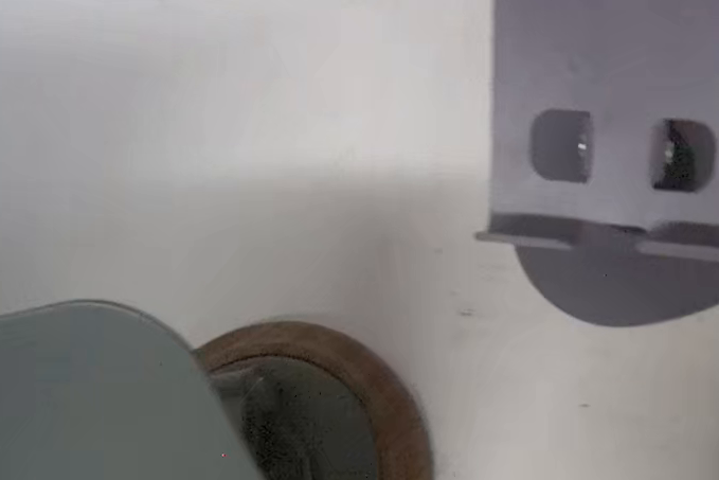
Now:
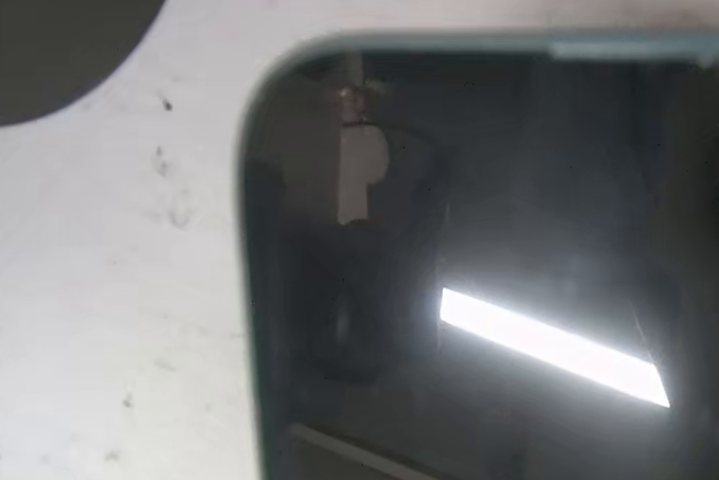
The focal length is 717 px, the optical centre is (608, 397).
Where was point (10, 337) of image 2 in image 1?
out of view
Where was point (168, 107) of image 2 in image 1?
out of view
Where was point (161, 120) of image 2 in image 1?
out of view
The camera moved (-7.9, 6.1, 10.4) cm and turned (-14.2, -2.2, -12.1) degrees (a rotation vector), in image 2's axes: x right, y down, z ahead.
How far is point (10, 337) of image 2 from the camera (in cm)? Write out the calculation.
Match in image 1: out of view, so can't triangulate
Depth ≈ 11.3 cm
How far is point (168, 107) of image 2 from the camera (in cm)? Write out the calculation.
Match in image 1: out of view, so can't triangulate
Depth ≈ 11.0 cm
